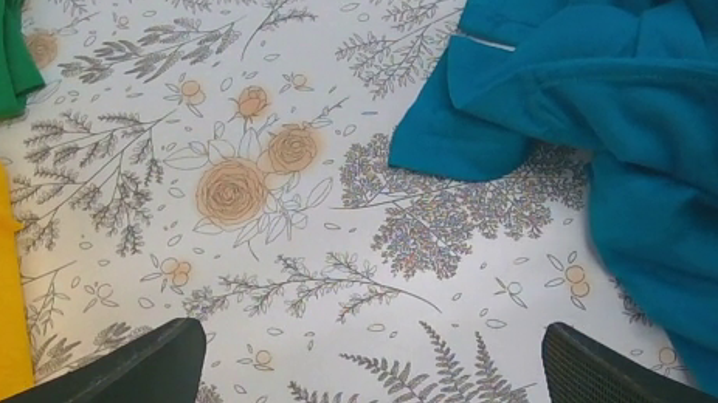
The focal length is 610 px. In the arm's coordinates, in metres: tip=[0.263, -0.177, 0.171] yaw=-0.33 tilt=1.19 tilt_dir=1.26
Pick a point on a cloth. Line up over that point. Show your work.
Cloth: at (676, 36)
Spot straight below the gripper: (383, 397)
Error right in the image ≈ 0.134 m
Error up in the image ≈ 0.154 m
Image right, in the arm's axes = (cos(yaw), sin(yaw)) = (cos(-0.33), sin(-0.33)) = (0.946, -0.324)
Image up, in the arm's axes = (-sin(yaw), cos(yaw)) = (0.324, 0.946)
Move = error right × image right + error up × image up = 0.134 × (0.946, -0.324) + 0.154 × (0.324, 0.946) = (0.177, 0.102) m
Goal = tip + move = (0.263, -0.177) + (0.177, 0.102) = (0.440, -0.075) m
Distance to move = √(0.177² + 0.102²) = 0.204 m
Lined up already (within 0.02 m)? 0.204 ≥ 0.02, so no
